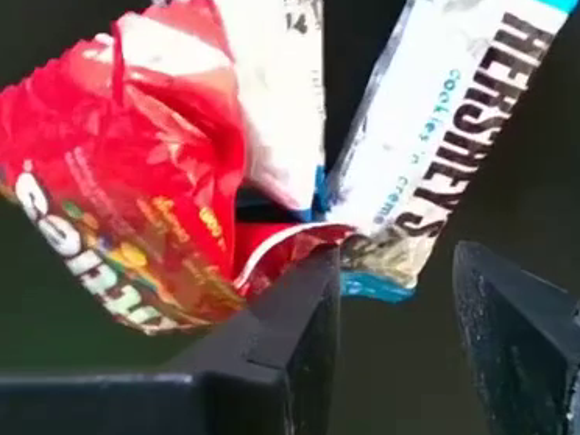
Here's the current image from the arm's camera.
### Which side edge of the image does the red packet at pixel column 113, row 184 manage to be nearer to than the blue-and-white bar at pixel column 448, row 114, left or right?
left

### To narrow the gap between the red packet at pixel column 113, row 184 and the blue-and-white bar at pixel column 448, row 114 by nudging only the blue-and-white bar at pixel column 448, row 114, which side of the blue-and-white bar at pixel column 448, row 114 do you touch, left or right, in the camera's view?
right

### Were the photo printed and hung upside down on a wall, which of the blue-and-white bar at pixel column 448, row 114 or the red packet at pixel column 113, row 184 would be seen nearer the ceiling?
the red packet

